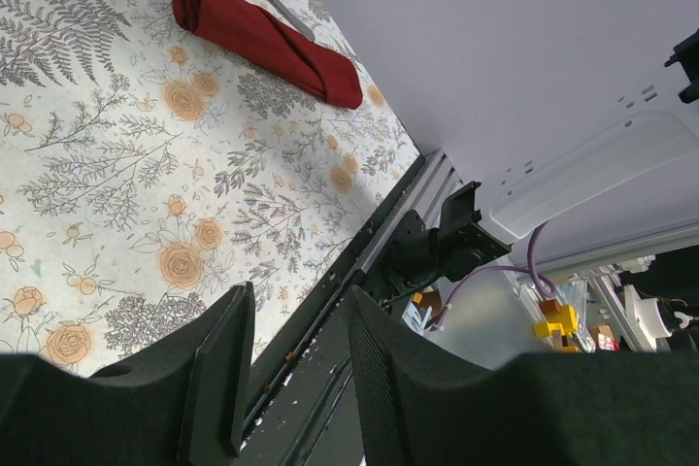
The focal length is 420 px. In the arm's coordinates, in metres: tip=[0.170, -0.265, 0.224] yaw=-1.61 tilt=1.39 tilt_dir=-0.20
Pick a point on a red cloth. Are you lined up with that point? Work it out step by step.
Red cloth: pixel (228, 21)
Where the gripper would land if lowered vertically: (107, 365)
Error right in the image ≈ 0.046 m
Error up in the image ≈ 0.374 m
Image right, in the arm's axes = (cos(yaw), sin(yaw)) = (cos(-1.61), sin(-1.61)) = (-0.039, -0.999)
Image up, in the arm's axes = (-sin(yaw), cos(yaw)) = (0.999, -0.039)
Move = error right × image right + error up × image up = 0.046 × (-0.039, -0.999) + 0.374 × (0.999, -0.039) = (0.372, -0.061) m
Target = tip + move = (0.170, -0.265) + (0.372, -0.061) = (0.542, -0.326) m
Length of the move = √(0.372² + (-0.061)²) = 0.377 m
Lined up (within 0.02 m)? 0.377 ≥ 0.02, so no
